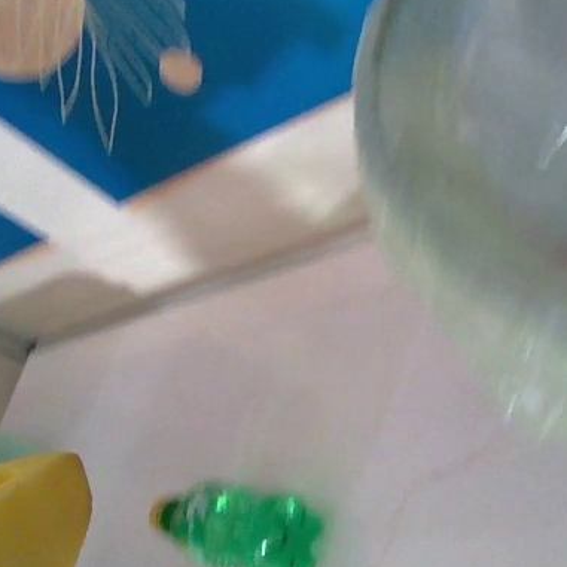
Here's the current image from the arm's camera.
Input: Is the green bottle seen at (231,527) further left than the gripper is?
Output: Yes.
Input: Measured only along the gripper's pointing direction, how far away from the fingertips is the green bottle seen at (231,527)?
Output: 21.7 cm.
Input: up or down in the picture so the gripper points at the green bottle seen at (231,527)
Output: Down.
